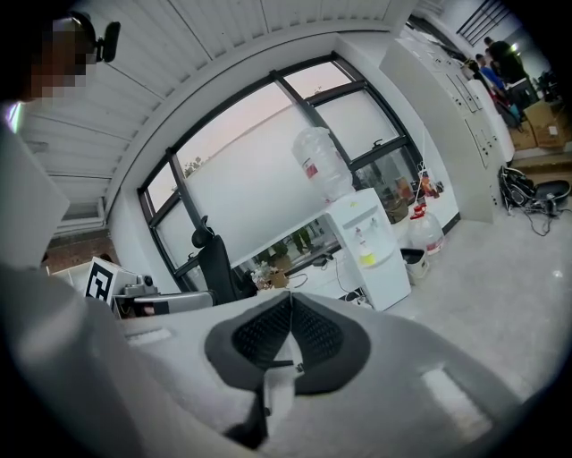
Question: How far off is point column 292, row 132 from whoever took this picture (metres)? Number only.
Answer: 1.32

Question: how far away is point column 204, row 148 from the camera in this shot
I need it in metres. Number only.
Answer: 1.44

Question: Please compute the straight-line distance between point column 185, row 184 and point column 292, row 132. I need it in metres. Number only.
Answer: 1.48

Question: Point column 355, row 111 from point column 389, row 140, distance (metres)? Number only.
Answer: 0.52

